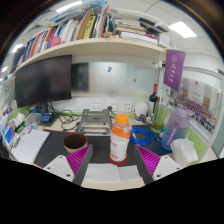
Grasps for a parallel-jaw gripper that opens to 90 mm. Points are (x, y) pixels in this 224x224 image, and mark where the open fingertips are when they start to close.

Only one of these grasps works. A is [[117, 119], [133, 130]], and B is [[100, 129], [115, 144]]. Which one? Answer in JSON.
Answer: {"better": "A", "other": "misses"}

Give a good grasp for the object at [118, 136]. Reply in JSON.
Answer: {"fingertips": [[108, 123], [130, 122]]}

